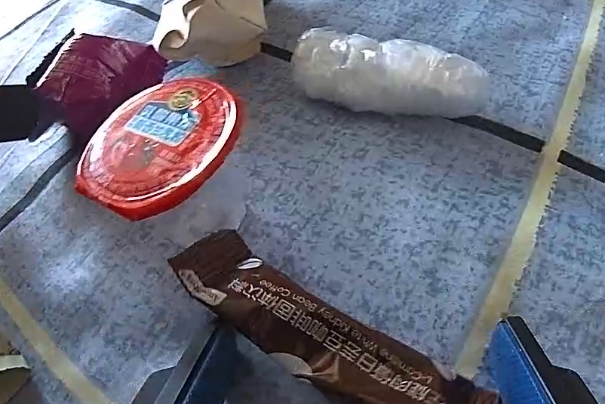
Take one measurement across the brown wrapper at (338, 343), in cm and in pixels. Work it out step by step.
Physical size ≈ 1.8 cm
Edge pixels: (314, 384), (354, 319)
Apparent size = sqrt((354 - 314)^2 + (384 - 319)^2) = 76 px
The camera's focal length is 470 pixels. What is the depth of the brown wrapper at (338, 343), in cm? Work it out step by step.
Depth = focal length * physical size / apparent size = 470 * 1.8 / 76 = 11.1 cm
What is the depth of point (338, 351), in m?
0.105
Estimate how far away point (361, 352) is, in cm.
10.6
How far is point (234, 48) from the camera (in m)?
0.183
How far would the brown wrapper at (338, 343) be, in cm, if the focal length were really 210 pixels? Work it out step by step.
Depth = focal length * physical size / apparent size = 210 * 1.8 / 76 = 5.0 cm
